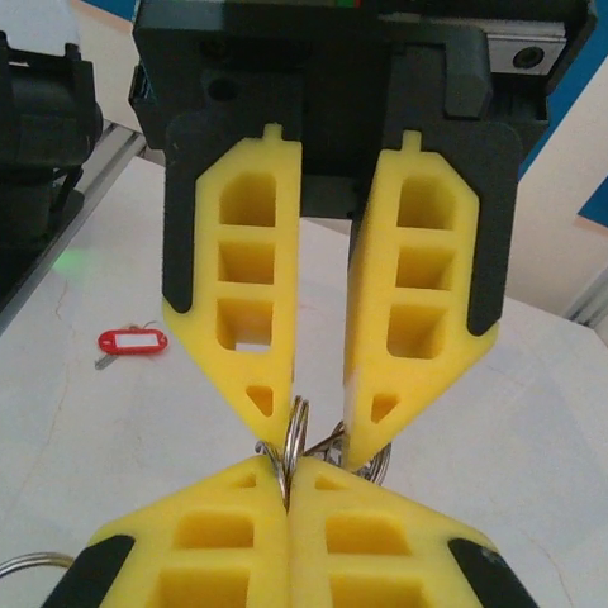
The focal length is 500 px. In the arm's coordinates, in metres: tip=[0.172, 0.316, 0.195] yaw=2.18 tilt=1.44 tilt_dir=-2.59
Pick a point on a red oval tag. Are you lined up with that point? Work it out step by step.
Red oval tag: pixel (131, 342)
Spot straight below the gripper: below the picture
Gap right in the picture ≈ -0.047 m
Gap up in the picture ≈ 0.216 m
Picture right, in the arm's axes = (cos(yaw), sin(yaw)) = (cos(2.18), sin(2.18)) = (-0.572, 0.820)
Picture up, in the arm's axes = (-sin(yaw), cos(yaw)) = (-0.820, -0.572)
Move = gap right × picture right + gap up × picture up = -0.047 × (-0.572, 0.820) + 0.216 × (-0.820, -0.572) = (-0.150, -0.162) m
Target = tip + move = (0.172, 0.316) + (-0.150, -0.162) = (0.022, 0.154) m
Length of the move = √((-0.150)² + (-0.162)²) = 0.221 m
Lined up (within 0.02 m)? 0.221 ≥ 0.02, so no
